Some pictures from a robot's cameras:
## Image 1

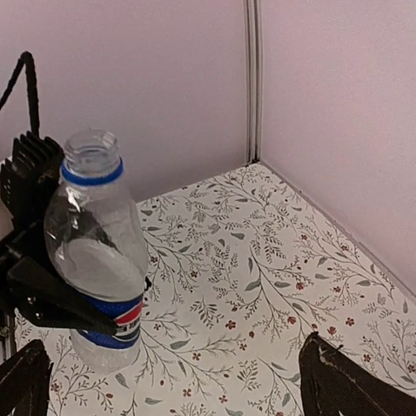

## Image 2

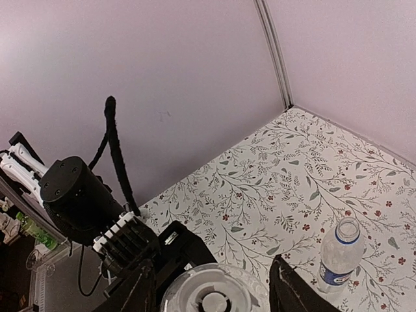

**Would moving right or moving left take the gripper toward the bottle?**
right

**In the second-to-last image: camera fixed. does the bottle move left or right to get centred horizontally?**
right

